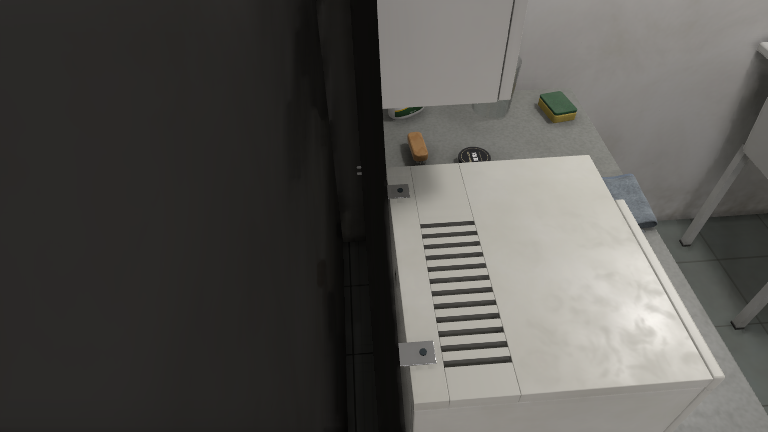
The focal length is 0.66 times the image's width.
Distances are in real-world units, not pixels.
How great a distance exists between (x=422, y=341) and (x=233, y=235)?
12.26 inches

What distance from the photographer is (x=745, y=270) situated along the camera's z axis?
83.41 inches

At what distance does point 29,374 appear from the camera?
0.487 ft

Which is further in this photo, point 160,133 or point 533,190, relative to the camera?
point 533,190

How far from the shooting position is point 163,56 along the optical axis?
27.0 cm

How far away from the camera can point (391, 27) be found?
2.144 ft

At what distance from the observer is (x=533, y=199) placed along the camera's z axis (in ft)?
2.583

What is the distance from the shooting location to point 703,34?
5.483 ft

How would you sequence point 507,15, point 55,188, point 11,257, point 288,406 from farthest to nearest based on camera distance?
point 507,15
point 288,406
point 55,188
point 11,257

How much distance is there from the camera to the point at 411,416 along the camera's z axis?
2.031ft

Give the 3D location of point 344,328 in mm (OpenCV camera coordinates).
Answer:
(-146, 415, 1903)

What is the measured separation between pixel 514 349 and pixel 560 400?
7.4cm

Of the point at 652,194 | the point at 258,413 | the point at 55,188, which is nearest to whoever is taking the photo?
the point at 55,188

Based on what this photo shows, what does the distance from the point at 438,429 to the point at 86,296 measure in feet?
1.735

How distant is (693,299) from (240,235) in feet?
2.926

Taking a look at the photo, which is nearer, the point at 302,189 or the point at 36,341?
the point at 36,341

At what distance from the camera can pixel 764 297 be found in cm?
178.5

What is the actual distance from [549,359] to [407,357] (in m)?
0.166

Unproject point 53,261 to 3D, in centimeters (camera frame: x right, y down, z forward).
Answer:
(-10.5, 1.4, 16.3)

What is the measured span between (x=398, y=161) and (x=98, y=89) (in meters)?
1.065

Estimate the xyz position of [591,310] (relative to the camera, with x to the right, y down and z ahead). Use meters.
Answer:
(0.260, 0.119, 0.647)

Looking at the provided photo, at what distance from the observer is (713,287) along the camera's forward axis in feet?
6.768
